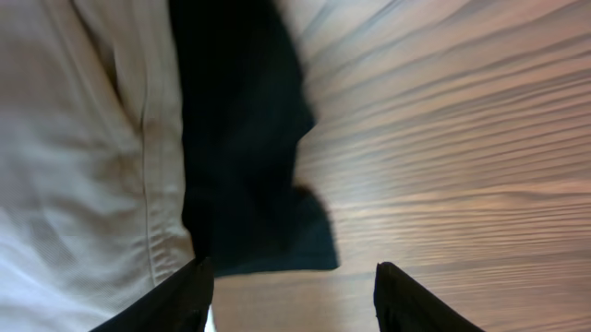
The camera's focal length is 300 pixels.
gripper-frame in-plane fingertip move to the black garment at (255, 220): 1 inch to the left, 2 inches down.
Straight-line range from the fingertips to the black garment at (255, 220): 4 inches.
